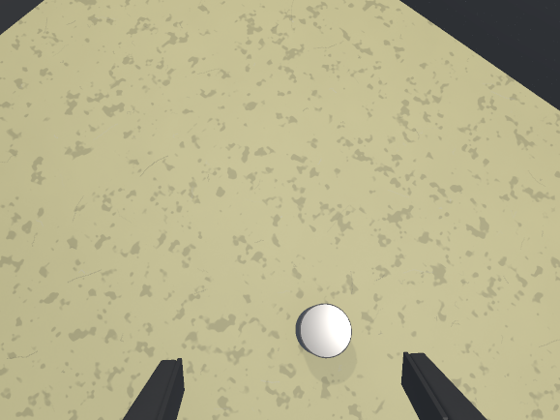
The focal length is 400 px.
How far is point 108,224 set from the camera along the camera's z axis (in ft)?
0.717

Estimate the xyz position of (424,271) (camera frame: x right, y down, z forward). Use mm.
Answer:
(78, 33, 220)

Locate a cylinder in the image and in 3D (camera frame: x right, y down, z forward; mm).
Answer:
(324, 330), at (21, 56, 188)

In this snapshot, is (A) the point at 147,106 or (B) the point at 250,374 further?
(A) the point at 147,106

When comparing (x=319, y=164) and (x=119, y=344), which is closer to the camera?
(x=119, y=344)

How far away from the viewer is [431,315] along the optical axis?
21.4 centimetres

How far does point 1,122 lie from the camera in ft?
0.760

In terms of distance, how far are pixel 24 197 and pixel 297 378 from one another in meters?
0.177

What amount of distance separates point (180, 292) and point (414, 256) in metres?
0.128

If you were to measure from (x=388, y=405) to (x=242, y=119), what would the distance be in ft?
0.571

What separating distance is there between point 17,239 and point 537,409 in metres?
0.283

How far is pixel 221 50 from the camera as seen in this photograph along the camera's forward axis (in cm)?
25.3

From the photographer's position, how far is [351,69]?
9.98 inches

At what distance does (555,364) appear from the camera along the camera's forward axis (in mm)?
211

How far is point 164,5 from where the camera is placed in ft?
0.853

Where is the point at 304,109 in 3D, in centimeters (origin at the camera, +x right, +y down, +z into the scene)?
(1.4, -6.0, 24.4)

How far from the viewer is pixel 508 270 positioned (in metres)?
0.223
